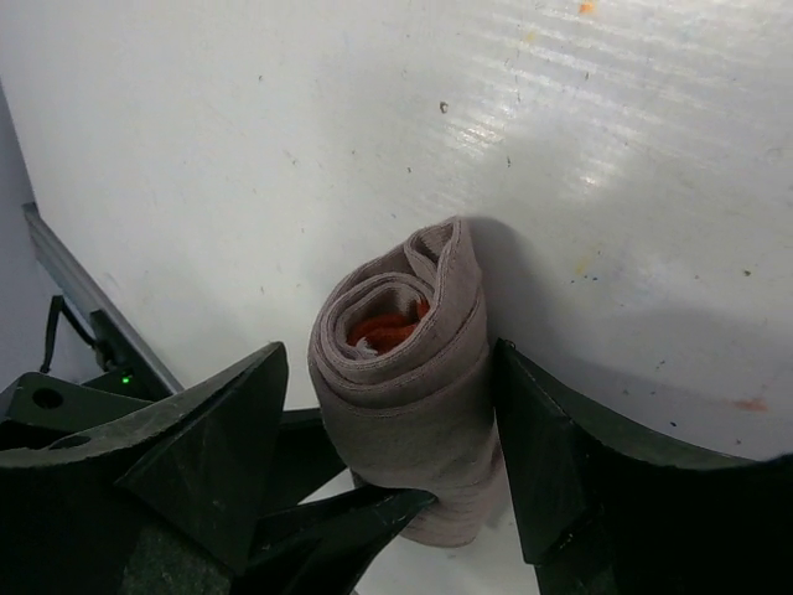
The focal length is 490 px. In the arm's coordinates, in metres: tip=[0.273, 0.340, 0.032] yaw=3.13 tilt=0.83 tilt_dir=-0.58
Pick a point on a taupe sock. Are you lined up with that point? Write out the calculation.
Taupe sock: at (405, 412)
Spot straight below the gripper: (389, 355)
Error right in the picture ≈ 0.023 m
Error up in the picture ≈ 0.000 m
Picture right, in the arm's axes = (cos(yaw), sin(yaw)) = (cos(3.13), sin(3.13)) = (-1.000, 0.012)
Picture up, in the arm's axes = (-sin(yaw), cos(yaw)) = (-0.012, -1.000)
Move = error right × picture right + error up × picture up = 0.023 × (-1.000, 0.012) + 0.000 × (-0.012, -1.000) = (-0.023, 0.000) m
New position = tip + move = (0.273, 0.340) + (-0.023, 0.000) = (0.250, 0.340) m
Distance to move = √((-0.023)² + 0.000²) = 0.023 m
Lined up (within 0.02 m)? 0.023 ≥ 0.02, so no
